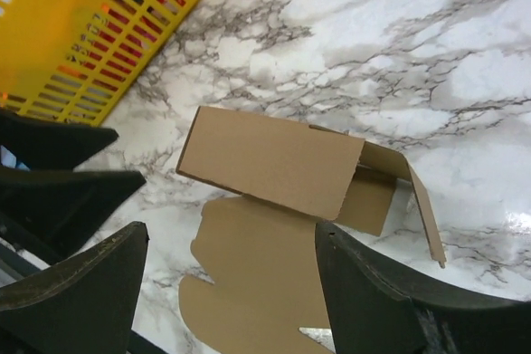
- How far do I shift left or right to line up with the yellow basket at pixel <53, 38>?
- Left by 20.5 centimeters.
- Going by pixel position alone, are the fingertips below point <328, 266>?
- No.
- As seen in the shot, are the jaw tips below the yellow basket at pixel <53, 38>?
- Yes.
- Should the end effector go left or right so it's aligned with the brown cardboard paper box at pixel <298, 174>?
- Right.
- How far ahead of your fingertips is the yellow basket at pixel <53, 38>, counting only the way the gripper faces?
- 29.8 centimeters.
